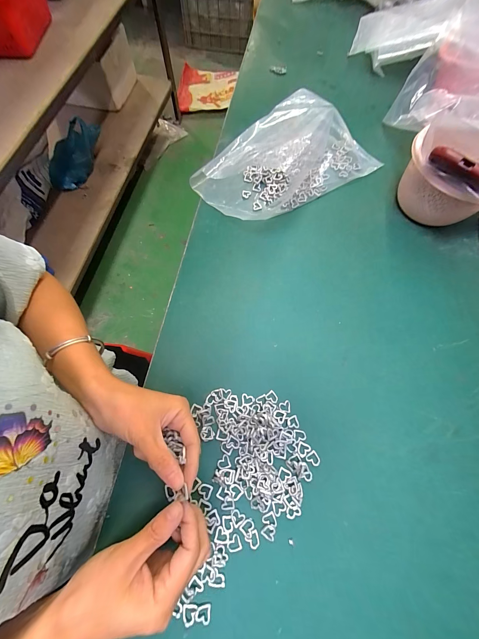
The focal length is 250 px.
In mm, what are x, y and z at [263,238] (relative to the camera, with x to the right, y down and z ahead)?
(36, -126, 389)

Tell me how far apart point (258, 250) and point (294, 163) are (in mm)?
164

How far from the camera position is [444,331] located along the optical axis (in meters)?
0.358

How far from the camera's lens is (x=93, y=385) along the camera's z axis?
23.0 centimetres

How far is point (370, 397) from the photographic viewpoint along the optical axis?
0.323 metres

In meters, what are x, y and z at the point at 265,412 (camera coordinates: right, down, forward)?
(0.029, 0.110, 0.300)

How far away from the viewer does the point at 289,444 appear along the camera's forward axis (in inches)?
11.66

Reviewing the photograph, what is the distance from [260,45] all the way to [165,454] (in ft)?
2.561

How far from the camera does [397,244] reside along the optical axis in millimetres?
398

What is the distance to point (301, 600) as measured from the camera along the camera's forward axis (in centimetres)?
25.3

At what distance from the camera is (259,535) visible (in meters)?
0.266

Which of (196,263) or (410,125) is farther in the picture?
(410,125)

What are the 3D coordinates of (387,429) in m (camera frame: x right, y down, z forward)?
(0.176, 0.132, 0.312)

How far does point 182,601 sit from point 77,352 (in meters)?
0.266

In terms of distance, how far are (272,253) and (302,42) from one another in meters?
0.564

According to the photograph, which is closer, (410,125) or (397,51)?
(410,125)

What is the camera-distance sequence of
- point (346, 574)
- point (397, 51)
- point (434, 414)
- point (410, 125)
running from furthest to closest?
point (397, 51)
point (410, 125)
point (434, 414)
point (346, 574)

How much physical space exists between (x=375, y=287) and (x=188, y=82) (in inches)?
73.94

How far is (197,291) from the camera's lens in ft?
1.178

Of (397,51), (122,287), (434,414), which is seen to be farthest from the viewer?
(122,287)

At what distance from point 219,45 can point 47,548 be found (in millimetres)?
2318

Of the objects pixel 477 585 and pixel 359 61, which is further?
pixel 359 61

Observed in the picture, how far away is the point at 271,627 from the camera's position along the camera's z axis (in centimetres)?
24.5
